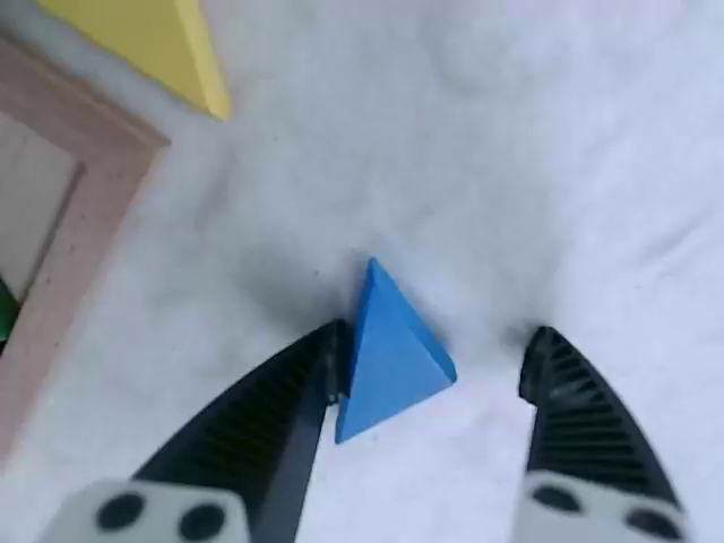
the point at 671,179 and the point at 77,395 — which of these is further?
the point at 77,395

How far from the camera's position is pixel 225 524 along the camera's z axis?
0.232ft

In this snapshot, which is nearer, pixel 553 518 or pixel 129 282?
pixel 553 518

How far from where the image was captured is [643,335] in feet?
0.385

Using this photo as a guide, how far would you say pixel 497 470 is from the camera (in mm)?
134

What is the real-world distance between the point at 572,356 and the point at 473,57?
6.3cm

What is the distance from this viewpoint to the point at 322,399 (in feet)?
0.364

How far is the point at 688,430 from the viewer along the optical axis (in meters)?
0.128

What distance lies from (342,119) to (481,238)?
0.038 meters

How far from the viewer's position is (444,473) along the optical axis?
0.135m

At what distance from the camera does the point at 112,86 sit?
9.6 cm

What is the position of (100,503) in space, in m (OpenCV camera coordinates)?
(-0.039, 0.033, 0.072)

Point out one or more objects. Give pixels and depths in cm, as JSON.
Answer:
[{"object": "small blue triangle", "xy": [390, 352], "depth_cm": 11.0}]

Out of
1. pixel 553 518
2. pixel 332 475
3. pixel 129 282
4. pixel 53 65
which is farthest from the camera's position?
pixel 332 475

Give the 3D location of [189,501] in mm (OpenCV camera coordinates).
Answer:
(-26, 33, 73)

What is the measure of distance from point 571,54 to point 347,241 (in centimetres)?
5.5

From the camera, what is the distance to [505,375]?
0.122m

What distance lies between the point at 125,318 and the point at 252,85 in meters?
0.061
